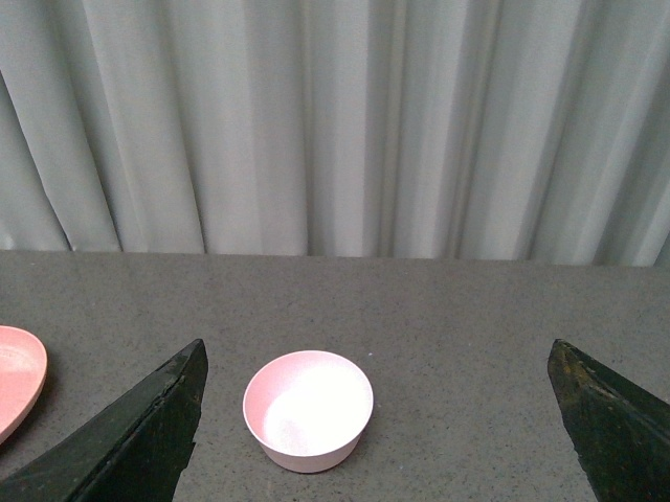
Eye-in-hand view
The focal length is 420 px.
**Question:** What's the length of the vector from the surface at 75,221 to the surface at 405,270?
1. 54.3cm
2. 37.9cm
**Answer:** 1

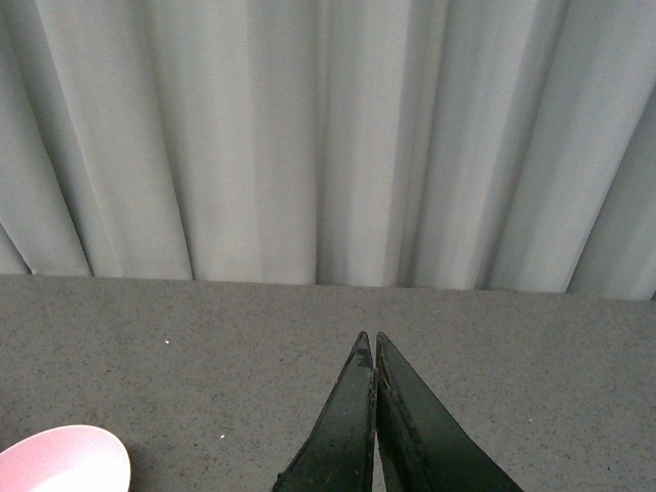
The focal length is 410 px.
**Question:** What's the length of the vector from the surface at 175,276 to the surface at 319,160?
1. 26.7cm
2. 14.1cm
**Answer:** 1

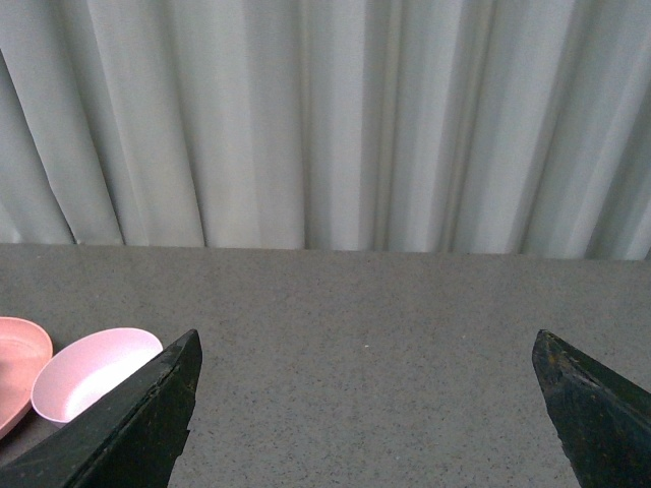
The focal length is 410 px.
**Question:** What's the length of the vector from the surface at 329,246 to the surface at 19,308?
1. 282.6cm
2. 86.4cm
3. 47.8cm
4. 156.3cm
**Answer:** 3

